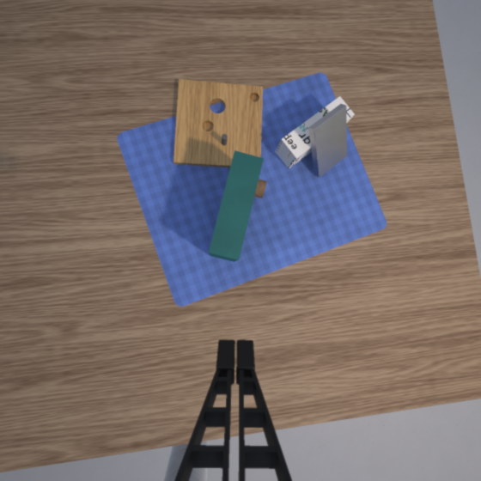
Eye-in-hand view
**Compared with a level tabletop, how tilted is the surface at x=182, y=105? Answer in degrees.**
0°

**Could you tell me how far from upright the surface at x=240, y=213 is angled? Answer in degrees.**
90°

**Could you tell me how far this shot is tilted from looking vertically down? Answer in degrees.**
8°

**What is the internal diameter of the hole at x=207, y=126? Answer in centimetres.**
2.0 centimeters

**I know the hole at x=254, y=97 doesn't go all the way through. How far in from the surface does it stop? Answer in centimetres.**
0.7 centimeters

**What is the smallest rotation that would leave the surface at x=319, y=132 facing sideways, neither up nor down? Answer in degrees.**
38°

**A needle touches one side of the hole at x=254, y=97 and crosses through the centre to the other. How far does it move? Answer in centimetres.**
1.7 centimeters

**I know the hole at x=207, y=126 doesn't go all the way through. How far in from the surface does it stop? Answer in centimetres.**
0.8 centimeters

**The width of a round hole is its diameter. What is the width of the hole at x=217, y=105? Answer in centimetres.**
2.8 centimeters

